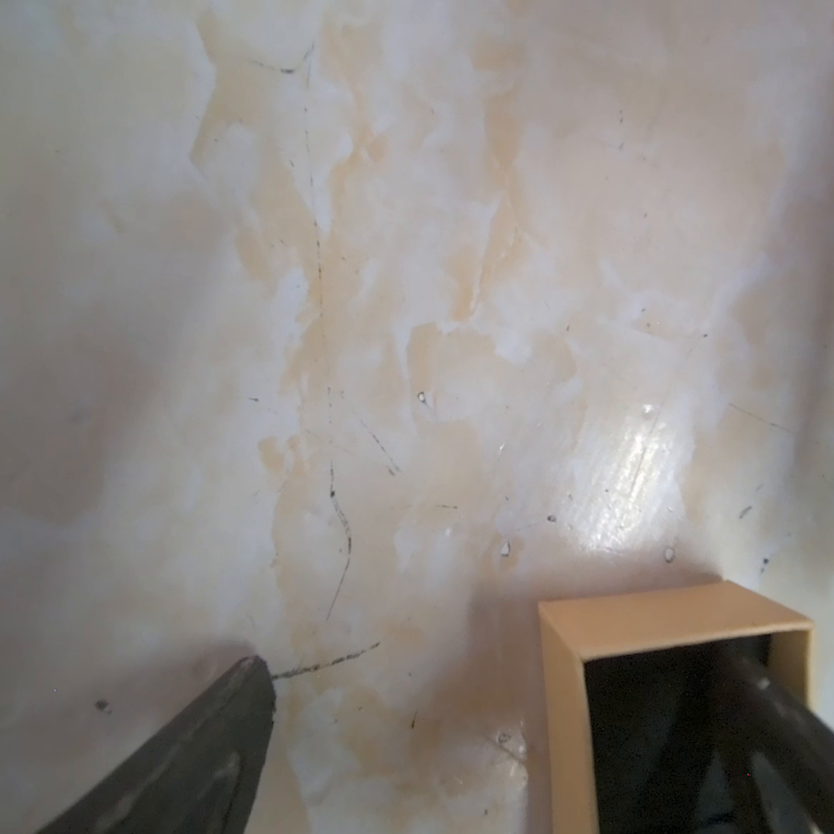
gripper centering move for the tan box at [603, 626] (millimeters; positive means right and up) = (+24, +7)
